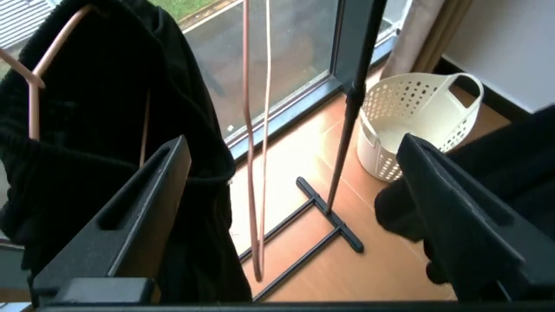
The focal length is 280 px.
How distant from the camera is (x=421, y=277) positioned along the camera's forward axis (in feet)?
3.536

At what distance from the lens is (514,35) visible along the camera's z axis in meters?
1.161

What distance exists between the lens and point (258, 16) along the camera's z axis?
40.07 inches

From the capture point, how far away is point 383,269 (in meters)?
1.106

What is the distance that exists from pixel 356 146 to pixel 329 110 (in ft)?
0.908

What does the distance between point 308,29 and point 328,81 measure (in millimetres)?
387

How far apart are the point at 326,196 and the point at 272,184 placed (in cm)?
25.9

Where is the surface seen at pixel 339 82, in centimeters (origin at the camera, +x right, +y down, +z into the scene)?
(35.6, -39.7, 154.9)

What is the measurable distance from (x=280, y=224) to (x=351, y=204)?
12.93 inches

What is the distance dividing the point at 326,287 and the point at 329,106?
921 millimetres

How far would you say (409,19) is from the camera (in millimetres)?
1156

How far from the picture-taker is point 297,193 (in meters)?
1.320

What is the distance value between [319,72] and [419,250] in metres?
0.980

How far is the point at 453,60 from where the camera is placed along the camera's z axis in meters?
1.450

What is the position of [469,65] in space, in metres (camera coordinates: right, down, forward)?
(0.967, -0.446, 1.392)

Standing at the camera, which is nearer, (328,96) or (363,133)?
(363,133)

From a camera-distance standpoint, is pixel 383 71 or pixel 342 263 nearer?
pixel 342 263

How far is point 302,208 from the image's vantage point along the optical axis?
4.138ft

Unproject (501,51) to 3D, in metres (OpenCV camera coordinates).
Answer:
(1.001, -0.457, 1.237)

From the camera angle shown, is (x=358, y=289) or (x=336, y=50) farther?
(x=336, y=50)

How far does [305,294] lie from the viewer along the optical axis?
43.52 inches
